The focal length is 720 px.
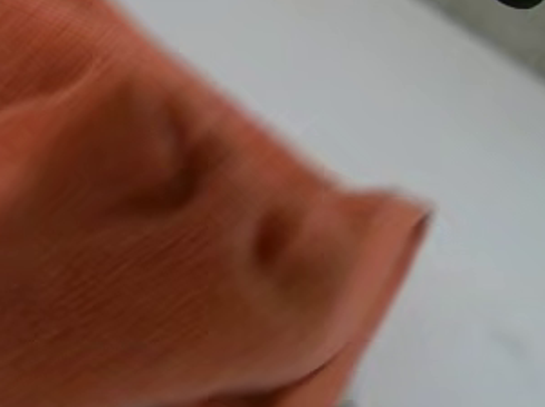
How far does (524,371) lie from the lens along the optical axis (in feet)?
1.044

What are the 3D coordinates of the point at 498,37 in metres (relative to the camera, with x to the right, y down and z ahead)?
(0.199, -0.148, 0.650)

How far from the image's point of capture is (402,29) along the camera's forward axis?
0.593m

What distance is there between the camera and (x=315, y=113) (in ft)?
1.427

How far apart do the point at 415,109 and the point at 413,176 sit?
3.77 inches

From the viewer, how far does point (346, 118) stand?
44.7 centimetres

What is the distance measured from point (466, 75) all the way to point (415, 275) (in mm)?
301

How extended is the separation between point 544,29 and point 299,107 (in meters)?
0.309

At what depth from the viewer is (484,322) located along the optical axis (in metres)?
0.332

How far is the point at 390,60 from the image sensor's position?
0.541 m

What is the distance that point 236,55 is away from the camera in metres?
0.445

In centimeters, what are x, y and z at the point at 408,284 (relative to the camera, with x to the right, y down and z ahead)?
(6.0, 3.6, 32.6)

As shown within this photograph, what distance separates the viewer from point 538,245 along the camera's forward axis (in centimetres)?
41.3

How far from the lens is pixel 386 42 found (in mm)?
562

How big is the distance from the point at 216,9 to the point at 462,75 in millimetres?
221

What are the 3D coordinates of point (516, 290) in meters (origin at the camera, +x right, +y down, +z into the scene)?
(0.119, 0.043, 0.364)
